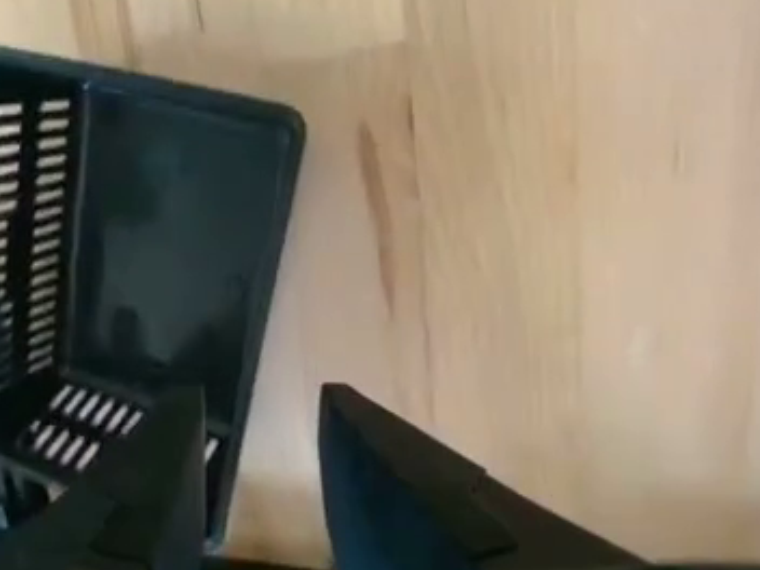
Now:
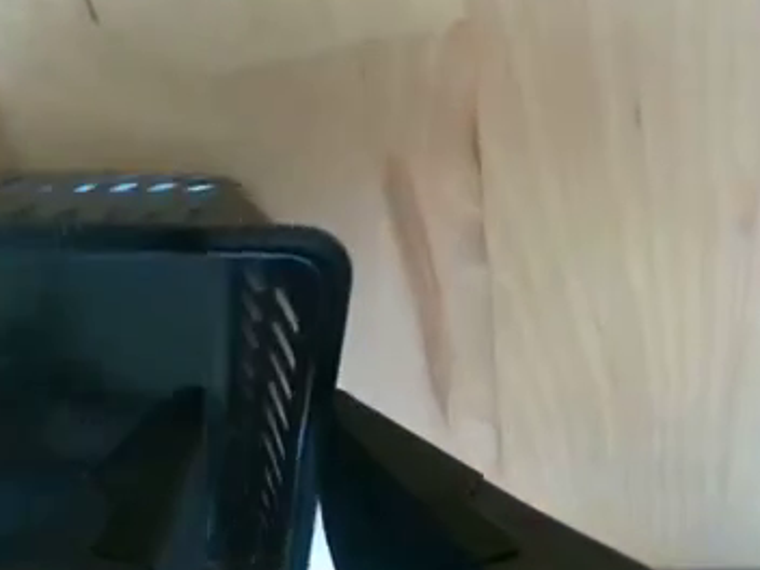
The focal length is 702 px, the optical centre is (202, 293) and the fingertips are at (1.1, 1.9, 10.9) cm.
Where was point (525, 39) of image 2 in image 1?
[438, 56]
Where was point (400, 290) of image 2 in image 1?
[364, 216]
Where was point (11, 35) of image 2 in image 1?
[156, 37]
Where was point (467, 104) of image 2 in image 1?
[405, 91]
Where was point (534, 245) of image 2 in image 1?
[445, 190]
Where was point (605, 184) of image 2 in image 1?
[485, 150]
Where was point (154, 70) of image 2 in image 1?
[232, 59]
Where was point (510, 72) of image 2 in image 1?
[428, 74]
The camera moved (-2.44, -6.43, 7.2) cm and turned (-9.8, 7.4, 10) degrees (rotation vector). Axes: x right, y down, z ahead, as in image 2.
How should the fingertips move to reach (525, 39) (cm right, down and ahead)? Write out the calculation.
In image 1: (438, 56)
Lens distortion: small
Without the rotation = (438, 56) rotated by (9.8, -7.4, -10) degrees = (299, -109)
Parallax in x = 299 − 525 = -226 px
Pixels from centre = 299 − 202 = 97 px
Depth = (focal length × move right − pixels from centre × move ahead) / parallax = (702 × (-2.44) − 97 × 7.2) / (-226) = (-1712.88 − 698.4) / (-226) = -2411.28 / (-226) = 10.7 cm
Right of the camera = (x − centre x) × depth / focal length = (525 − 202) × 10.7 / 702 = 4.9 cm
Down from the camera = (y − centre y) × depth / focal length = (39 − 293) × 10.7 / 702 = -3.9 cm
From the fingertips = (right, down, depth) − fingertips = (4.9, -3.9, 10.7) − (1.1, 1.9, 10.9) = (3.8, -5.8, -0.2) cm
If I closed now, would that point be between the fingertips? no
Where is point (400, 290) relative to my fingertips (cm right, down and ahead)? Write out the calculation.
In image 1: (364, 216)
Lens distortion: small
Without the rotation = (364, 216) rotated by (9.8, -7.4, -10) degrees = (249, 74)
Parallax in y = 74 − 290 = -216 px
Pixels from centre = 74 − 293 = -219 px
Depth = (focal length × move down − pixels from centre × move ahead) / parallax = (702 × (-6.43) − (-219) × 7.2) / (-216) = (-4513.86 − (-1576.8)) / (-216) = -2937.06 / (-216) = 13.6 cm
Right of the camera = (x − centre x) × depth / focal length = (400 − 202) × 13.6 / 702 = 3.8 cm
Down from the camera = (y − centre y) × depth / focal length = (290 − 293) × 13.6 / 702 = -0.1 cm
From the fingertips = (right, down, depth) − fingertips = (3.8, -0.1, 13.6) − (1.1, 1.9, 10.9) = (2.7, -2.0, 2.7) cm
If I closed now, would that point be between the fingertips? no
